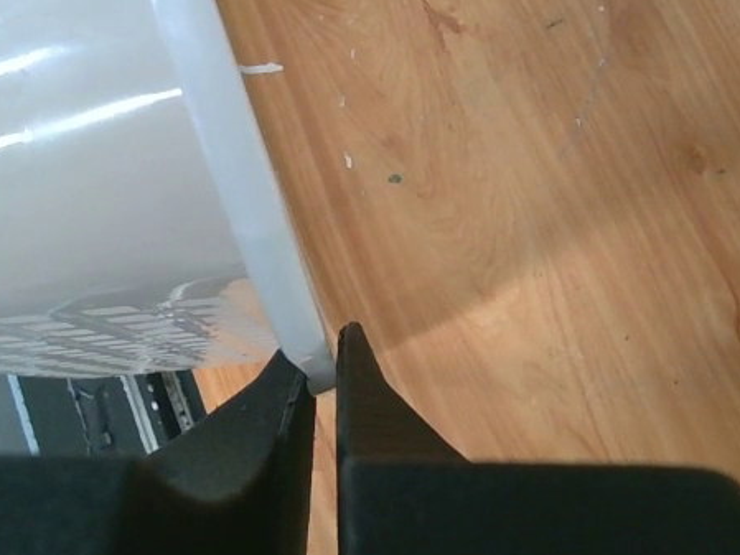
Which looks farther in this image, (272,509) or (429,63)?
(429,63)

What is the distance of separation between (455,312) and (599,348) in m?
0.06

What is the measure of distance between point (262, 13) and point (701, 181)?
0.21 m

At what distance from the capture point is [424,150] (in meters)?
0.29

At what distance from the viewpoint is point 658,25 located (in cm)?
23.9

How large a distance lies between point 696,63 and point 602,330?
0.10m

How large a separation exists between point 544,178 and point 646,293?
55 mm

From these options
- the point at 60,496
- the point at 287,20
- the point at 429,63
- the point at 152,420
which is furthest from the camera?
the point at 152,420

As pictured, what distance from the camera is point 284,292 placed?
10.7 cm

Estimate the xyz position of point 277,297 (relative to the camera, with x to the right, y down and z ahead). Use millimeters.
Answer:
(-14, 3, 108)

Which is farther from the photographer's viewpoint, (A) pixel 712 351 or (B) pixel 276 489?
(A) pixel 712 351

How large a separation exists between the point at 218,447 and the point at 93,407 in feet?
1.23

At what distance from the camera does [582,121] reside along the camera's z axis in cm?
25.6

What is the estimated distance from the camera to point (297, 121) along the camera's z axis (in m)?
0.33

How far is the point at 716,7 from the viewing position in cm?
23.0

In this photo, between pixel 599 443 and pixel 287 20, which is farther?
pixel 287 20

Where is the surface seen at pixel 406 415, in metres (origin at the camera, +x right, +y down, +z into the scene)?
(0.005, 0.018, 0.095)

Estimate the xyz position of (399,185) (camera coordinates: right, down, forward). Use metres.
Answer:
(0.013, -0.039, 0.299)

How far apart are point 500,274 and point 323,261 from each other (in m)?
0.09

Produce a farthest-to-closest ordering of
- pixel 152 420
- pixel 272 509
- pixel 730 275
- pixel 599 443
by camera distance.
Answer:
pixel 152 420 → pixel 599 443 → pixel 730 275 → pixel 272 509

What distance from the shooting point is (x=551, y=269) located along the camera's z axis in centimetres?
26.7

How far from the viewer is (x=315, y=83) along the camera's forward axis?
318 mm

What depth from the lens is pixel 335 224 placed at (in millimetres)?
318
